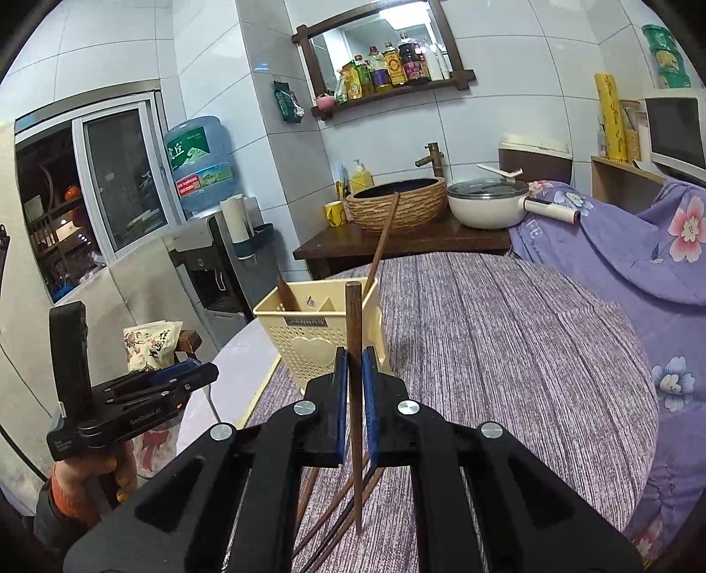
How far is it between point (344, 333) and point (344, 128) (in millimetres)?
1204

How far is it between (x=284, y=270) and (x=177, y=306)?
1.786 feet

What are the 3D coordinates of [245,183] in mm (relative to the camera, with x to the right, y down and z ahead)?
(-468, -442, 1064)

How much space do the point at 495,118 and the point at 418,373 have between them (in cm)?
109.9

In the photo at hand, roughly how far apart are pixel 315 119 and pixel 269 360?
1201 mm

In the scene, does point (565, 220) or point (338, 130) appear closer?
point (565, 220)

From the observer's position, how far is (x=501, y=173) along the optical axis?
0.712m

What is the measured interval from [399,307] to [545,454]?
37.6 cm

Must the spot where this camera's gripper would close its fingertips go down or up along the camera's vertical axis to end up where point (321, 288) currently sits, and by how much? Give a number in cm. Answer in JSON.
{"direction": "up", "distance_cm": 3.1}

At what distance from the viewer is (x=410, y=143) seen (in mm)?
1090

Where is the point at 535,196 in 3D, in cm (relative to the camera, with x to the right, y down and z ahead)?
(54.7, -26.3, 64.7)

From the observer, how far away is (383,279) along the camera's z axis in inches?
25.23

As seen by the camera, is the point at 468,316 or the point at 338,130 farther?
the point at 338,130

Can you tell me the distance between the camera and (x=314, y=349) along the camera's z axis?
0.306 meters

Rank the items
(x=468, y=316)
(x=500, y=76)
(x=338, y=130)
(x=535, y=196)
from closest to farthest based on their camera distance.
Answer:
(x=468, y=316) → (x=535, y=196) → (x=500, y=76) → (x=338, y=130)

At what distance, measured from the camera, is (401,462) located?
64 mm

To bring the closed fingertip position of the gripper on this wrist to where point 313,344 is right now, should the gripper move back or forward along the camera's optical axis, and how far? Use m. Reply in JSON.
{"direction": "forward", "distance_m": 0.171}

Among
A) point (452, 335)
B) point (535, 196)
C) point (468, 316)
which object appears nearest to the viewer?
point (452, 335)

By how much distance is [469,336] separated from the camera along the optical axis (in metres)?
0.395

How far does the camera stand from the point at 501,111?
0.846 m

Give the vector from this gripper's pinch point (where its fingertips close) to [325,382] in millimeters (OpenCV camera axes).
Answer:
(-11, -1, -36)

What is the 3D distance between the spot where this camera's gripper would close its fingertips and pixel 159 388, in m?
0.156

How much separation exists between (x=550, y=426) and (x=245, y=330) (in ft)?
1.981

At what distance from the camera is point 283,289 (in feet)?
1.162

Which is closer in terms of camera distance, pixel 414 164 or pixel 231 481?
pixel 231 481

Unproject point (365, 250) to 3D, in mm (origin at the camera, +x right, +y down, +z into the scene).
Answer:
(43, -117, 919)

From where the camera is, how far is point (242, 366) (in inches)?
18.53
